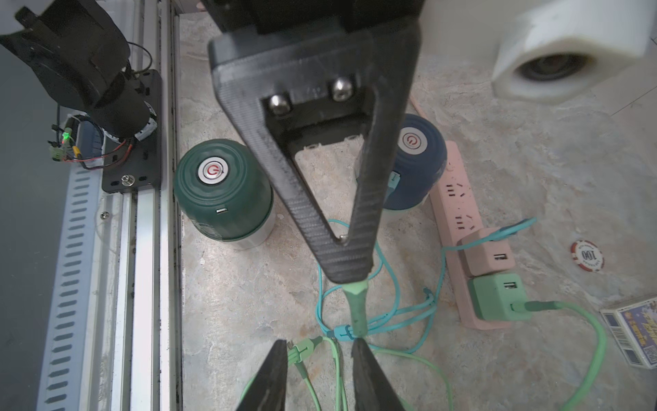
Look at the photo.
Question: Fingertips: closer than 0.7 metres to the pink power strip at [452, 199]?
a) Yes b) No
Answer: a) Yes

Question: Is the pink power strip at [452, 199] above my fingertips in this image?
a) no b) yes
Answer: b) yes

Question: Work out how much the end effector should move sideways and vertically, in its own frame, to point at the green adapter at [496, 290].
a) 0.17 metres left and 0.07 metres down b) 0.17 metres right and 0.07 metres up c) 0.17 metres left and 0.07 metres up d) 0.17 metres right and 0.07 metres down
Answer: d) 0.17 metres right and 0.07 metres down

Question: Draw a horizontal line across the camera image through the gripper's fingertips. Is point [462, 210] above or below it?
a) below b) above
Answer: b) above

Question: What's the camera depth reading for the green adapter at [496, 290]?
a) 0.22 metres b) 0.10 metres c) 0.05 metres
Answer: a) 0.22 metres

